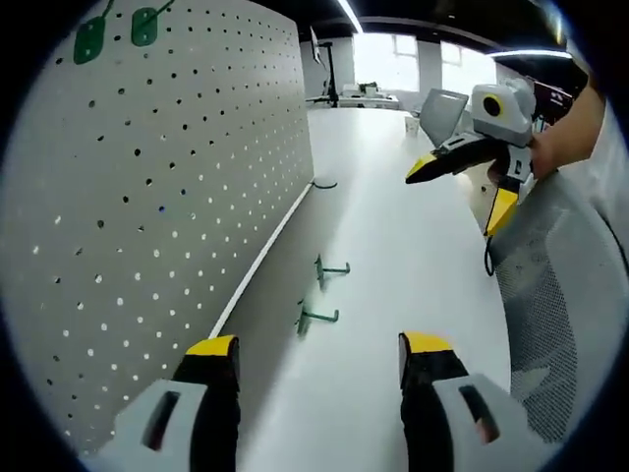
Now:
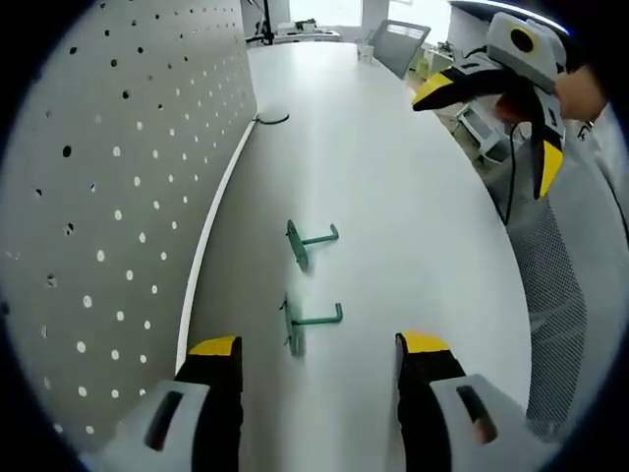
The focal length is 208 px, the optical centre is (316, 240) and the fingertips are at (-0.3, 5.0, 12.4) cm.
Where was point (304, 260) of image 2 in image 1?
[321, 280]
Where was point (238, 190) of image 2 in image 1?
[284, 239]
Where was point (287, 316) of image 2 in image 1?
[301, 308]
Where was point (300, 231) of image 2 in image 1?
[323, 262]
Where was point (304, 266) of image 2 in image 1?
[321, 284]
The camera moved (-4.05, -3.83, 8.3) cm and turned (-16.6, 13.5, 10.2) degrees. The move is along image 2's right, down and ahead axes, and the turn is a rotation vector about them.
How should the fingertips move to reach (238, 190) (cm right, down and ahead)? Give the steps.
Same point in image 1: (284, 239)
Lens distortion: too large to triangulate
Depth by eye ≈ 21.7 cm
Right of the camera ≈ -8.8 cm
Down from the camera ≈ -5.6 cm
From the fingertips = (right, down, depth) - fingertips = (-8.8, -5.6, 21.7) - (-0.3, 5.0, 12.4) = (-8.5, -10.6, 9.3) cm
Would the fingertips close on that exact spot? no
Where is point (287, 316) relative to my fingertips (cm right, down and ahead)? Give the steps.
Same point in image 1: (301, 308)
Lens distortion: small
Corrected for the turn = (301, 308) rotated by (16.6, -13.5, -10.2) degrees = (259, 253)
Shift in y = 253 - 316 = -63 px
Pixels from centre = 253 - 240 = 13 px
Depth = (focal length * move down - pixels from centre * move ahead) / shift = (208 * (-3.83) - 13 * 8.3) / (-63) = (-796.64 - 107.9) / (-63) = -904.54 / (-63) = 14.4 cm
Right of the camera ≈ -2.1 cm
Down from the camera ≈ 5.6 cm
From the fingertips = (right, down, depth) - fingertips = (-2.1, 5.6, 14.4) - (-0.3, 5.0, 12.4) = (-1.8, 0.6, 2.0) cm
Would the fingertips close on that exact spot? no
